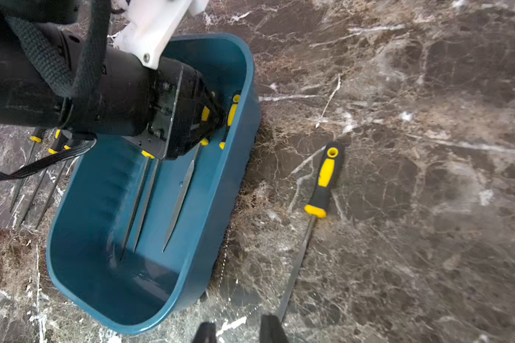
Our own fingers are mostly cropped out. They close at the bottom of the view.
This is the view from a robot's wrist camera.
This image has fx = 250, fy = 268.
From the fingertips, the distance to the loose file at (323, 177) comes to 0.147 metres.
